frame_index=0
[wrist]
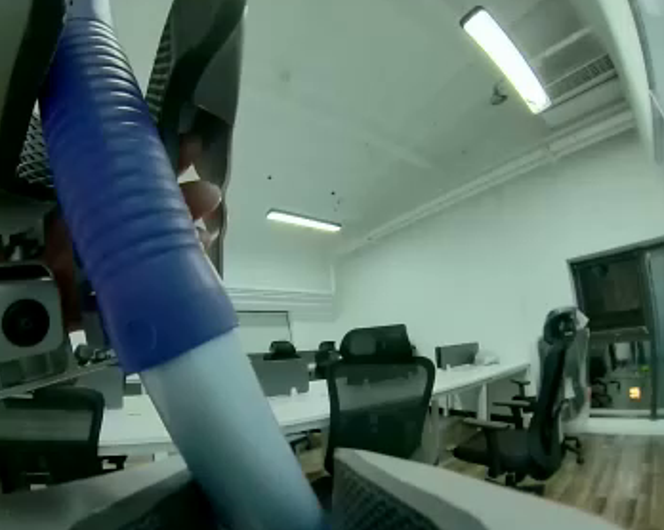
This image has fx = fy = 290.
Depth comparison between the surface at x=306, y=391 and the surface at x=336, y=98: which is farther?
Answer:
The surface at x=336, y=98
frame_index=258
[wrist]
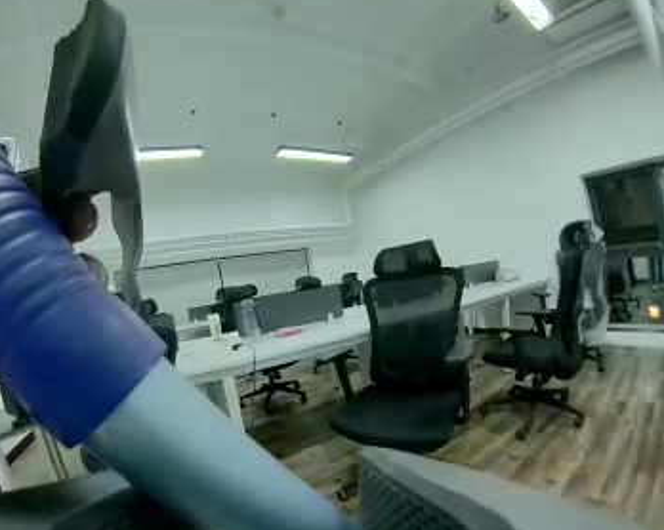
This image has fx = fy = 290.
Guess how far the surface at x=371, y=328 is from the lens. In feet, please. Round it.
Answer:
6 ft
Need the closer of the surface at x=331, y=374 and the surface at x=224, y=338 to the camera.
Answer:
The surface at x=224, y=338
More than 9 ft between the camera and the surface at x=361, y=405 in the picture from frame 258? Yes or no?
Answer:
No
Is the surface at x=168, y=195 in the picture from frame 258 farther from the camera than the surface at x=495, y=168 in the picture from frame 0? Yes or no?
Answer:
Yes
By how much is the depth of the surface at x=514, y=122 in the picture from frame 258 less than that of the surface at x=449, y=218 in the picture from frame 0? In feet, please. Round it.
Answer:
3 ft
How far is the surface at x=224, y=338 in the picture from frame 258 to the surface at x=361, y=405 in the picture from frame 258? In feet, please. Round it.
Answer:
4 ft
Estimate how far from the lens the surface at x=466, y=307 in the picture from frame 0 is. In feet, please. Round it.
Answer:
14 ft
